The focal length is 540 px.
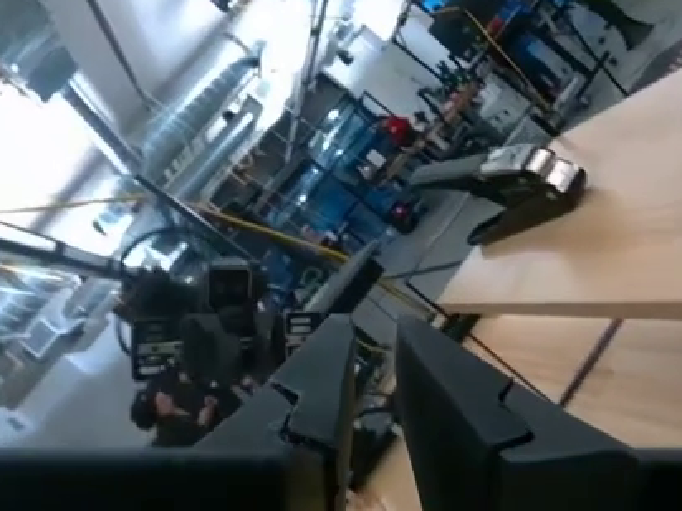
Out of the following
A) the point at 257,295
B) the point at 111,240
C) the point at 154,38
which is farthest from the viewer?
the point at 111,240

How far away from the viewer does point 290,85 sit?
4.782 m

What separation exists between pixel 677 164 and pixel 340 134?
476.3cm

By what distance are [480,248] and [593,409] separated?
15.8cm

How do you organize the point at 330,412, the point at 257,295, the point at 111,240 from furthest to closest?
the point at 111,240
the point at 257,295
the point at 330,412

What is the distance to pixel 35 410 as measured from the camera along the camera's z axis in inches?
175.75

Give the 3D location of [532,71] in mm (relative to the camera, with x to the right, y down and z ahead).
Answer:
(1616, -1554, 4538)

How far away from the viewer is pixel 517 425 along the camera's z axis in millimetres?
64

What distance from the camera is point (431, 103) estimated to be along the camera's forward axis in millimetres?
4771

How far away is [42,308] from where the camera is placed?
167.61 inches

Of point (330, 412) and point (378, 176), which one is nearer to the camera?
point (330, 412)

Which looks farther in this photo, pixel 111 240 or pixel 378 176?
pixel 378 176

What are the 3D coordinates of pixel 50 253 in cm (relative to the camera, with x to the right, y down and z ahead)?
(-187.1, -1.0, 340.6)

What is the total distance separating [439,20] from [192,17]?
2.040 m

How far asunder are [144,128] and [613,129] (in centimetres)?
439.4

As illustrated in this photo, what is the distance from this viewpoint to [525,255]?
36.1 cm

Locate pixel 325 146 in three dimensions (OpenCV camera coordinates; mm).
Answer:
(-147, -1003, 4931)

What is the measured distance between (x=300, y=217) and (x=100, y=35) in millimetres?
2350

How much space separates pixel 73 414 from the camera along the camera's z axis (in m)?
4.497

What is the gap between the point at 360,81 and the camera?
4.800 m

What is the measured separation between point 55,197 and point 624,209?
4170 millimetres

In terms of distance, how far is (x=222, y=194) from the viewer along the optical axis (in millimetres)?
4871

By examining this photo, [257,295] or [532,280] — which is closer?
[532,280]
